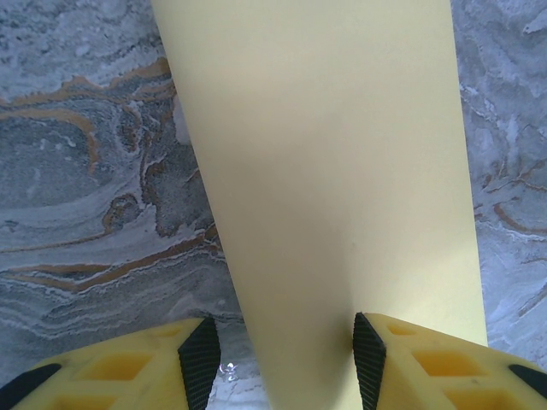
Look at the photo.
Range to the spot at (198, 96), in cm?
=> 8.0 cm
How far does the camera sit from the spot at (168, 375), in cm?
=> 6.3 cm
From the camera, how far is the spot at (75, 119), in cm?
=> 7.4 cm
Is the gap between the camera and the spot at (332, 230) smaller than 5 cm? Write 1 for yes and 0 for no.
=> 0
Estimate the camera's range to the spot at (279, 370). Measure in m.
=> 0.100 m
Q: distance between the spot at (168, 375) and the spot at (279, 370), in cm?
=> 4.6 cm
